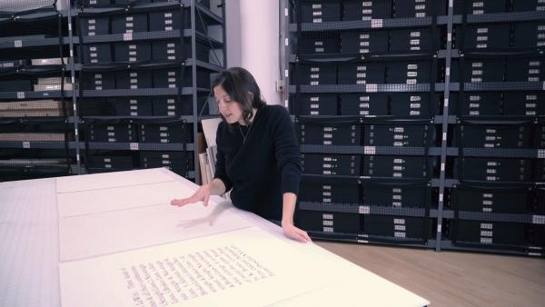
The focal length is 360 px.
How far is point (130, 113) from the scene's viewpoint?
3268 millimetres

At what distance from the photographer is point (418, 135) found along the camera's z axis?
276cm

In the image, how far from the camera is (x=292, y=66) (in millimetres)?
2988

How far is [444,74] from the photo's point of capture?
273cm

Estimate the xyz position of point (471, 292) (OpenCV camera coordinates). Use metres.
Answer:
(1.22, 0.85, 2.17)

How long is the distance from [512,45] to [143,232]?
2821 millimetres

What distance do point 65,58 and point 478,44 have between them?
3576mm

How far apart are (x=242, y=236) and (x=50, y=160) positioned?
3318 mm

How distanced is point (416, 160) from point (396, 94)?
0.54 m

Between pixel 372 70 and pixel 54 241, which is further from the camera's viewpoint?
pixel 372 70

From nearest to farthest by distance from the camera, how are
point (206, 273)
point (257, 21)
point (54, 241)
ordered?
point (206, 273), point (54, 241), point (257, 21)

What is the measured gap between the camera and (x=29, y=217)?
1261mm

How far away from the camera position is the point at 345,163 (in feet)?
9.53

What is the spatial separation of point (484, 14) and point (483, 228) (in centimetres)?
160

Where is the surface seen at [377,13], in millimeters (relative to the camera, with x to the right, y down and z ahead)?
(806, -1078, 2734)

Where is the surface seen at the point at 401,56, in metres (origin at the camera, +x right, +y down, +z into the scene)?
(0.97, -0.73, 2.68)

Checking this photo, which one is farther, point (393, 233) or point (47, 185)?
point (393, 233)

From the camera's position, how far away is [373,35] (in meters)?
2.76

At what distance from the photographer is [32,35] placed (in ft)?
12.5

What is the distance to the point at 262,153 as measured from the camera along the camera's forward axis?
4.82ft

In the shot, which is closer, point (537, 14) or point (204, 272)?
point (204, 272)

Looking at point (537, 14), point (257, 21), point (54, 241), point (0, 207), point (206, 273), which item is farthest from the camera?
point (257, 21)

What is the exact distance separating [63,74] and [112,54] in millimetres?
530
